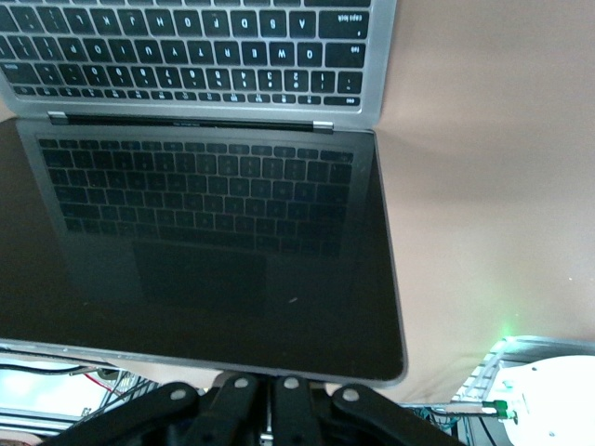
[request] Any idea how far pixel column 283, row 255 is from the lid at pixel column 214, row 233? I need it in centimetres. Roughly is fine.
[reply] Around 4 centimetres
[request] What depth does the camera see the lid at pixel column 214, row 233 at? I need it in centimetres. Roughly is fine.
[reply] Around 18 centimetres
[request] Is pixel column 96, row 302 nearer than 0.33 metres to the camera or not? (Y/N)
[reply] Y
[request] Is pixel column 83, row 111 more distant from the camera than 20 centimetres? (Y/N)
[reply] Y
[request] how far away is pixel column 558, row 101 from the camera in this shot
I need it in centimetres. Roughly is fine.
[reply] Around 25 centimetres
